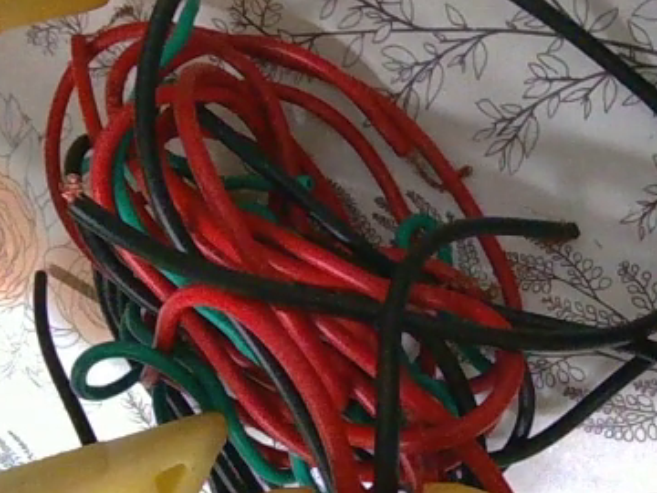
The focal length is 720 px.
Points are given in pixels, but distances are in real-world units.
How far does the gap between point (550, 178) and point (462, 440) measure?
5.3cm

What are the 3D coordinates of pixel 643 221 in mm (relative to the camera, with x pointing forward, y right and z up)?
(128, 58, 5)

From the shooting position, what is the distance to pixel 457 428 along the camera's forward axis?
0.112m

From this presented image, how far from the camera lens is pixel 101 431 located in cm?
19.2

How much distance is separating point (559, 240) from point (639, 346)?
0.024 m

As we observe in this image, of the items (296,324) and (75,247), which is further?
(75,247)

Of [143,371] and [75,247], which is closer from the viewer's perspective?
[143,371]

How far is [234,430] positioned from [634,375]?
0.078 metres

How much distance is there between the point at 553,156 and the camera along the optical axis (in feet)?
0.438

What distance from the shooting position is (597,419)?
0.136m

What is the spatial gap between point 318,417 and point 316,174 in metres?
0.059

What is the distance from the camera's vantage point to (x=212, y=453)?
0.127 meters

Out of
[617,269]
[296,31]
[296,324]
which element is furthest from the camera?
[296,31]

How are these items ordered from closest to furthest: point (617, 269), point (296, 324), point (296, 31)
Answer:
1. point (296, 324)
2. point (617, 269)
3. point (296, 31)

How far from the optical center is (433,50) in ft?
0.462

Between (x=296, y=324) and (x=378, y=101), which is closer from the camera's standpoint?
(x=296, y=324)

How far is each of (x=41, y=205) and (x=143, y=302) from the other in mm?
63

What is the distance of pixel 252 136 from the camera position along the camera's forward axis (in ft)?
0.479

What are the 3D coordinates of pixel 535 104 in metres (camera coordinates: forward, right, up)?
(0.134, 0.039, 0.027)

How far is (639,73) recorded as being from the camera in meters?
0.125

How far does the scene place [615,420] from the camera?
135 mm

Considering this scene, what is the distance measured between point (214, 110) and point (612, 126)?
8.2 centimetres

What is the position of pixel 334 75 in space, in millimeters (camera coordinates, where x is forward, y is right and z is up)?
(145, 1, 35)
